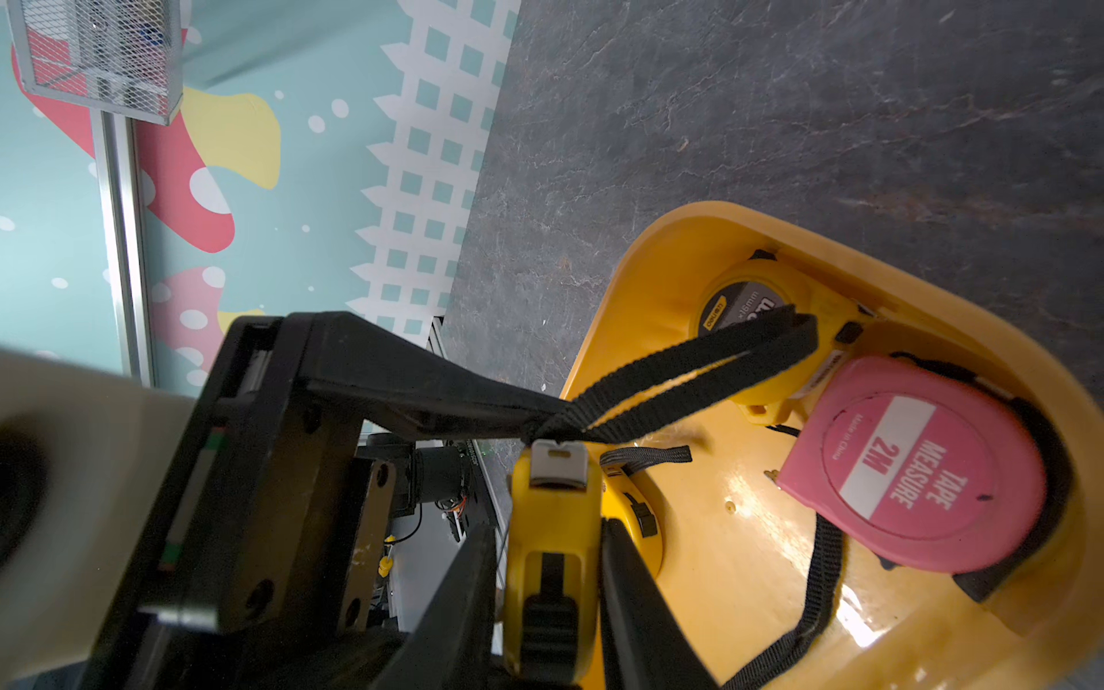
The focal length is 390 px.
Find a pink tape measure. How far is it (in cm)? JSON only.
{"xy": [914, 461], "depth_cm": 12.3}
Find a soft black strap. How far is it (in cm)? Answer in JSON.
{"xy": [634, 458], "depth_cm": 23.7}
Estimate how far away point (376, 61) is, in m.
0.514
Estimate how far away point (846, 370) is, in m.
0.142
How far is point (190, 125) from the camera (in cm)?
47.0
